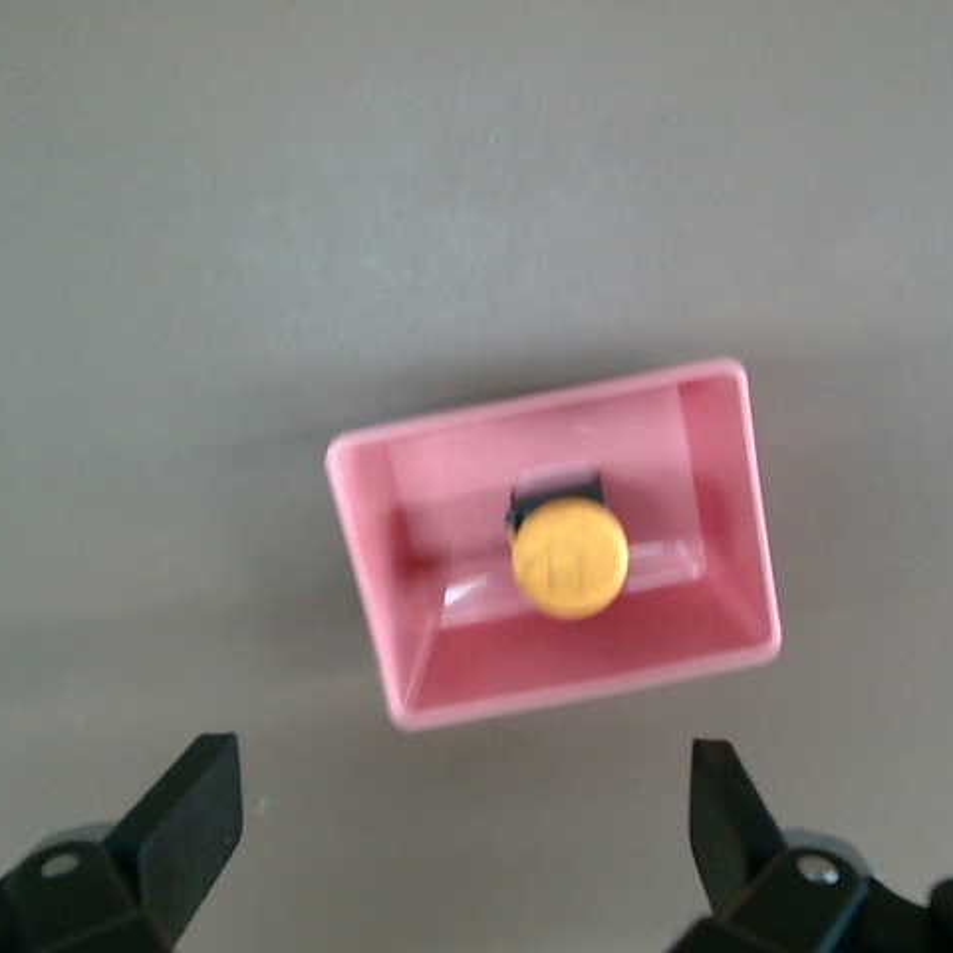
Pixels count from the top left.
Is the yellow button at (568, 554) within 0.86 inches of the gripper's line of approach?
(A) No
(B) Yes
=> A
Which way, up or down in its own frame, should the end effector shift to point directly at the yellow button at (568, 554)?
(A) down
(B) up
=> B
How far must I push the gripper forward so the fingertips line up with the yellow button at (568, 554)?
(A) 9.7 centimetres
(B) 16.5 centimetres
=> A
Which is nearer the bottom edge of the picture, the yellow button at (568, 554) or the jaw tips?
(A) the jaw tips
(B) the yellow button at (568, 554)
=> A
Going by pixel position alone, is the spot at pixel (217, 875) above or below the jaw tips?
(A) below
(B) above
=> A
